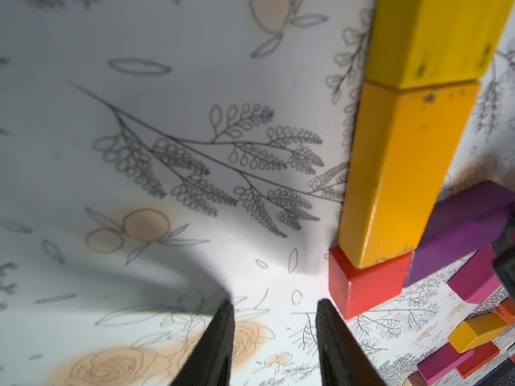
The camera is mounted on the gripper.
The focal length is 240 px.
Is the magenta block at pixel (x=446, y=359) beyond where the jaws end up after a 10 cm advance along their pointing direction? Yes or no? Answer: No.
Self-check: in my camera frame, up or down to aim at the purple block at pixel (x=469, y=218)? Answer: Up, in its own frame.
how far left or right do the fingers have to go to be in line with the yellow block at pixel (x=409, y=127)
In cm, please. Answer: 3.5 cm right.
